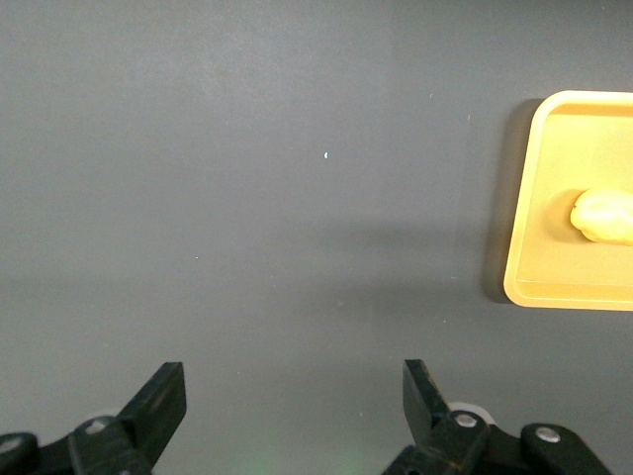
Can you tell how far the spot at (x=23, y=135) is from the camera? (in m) about 0.475 metres
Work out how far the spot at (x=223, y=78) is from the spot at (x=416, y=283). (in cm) about 35.6 centimetres
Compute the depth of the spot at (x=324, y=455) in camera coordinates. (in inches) about 23.3 inches
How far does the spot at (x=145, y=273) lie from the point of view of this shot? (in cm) about 52.0 centimetres
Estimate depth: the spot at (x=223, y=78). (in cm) about 45.4 centimetres
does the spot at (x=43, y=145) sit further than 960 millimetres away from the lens no
